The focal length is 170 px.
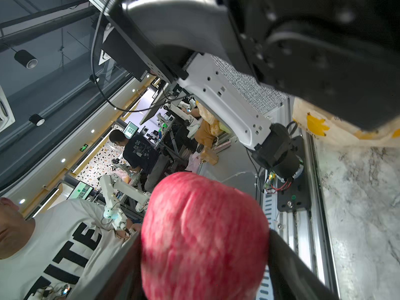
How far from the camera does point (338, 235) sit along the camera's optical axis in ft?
0.920

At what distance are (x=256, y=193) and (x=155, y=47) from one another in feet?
1.415

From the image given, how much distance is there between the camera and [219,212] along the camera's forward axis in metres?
0.077

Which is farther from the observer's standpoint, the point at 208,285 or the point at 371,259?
the point at 371,259

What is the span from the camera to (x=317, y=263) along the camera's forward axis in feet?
0.929

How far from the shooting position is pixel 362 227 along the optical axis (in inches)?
10.25

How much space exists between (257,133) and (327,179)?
185mm

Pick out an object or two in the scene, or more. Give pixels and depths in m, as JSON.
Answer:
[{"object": "apple", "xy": [203, 234], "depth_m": 0.073}]

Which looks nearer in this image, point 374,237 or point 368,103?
point 368,103

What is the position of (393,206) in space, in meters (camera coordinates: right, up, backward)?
(0.292, -0.080, -0.245)

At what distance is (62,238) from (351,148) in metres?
1.022

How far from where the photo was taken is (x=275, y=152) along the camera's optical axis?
1.092 ft

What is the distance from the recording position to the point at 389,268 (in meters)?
0.217

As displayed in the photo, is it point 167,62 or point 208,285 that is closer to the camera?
point 208,285

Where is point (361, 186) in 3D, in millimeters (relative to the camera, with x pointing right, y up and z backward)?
(289, -60, -292)

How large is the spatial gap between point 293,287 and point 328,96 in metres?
0.076

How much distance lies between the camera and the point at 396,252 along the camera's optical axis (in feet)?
0.721

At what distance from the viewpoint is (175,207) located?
0.080m
